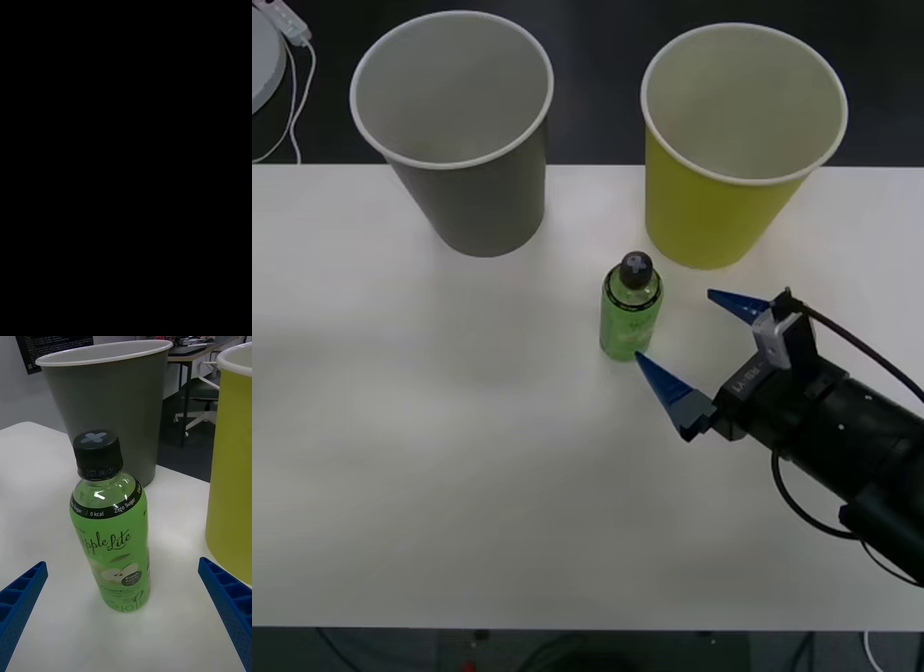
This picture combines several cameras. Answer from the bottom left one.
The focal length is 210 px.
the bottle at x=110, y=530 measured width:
59mm
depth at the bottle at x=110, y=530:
144mm
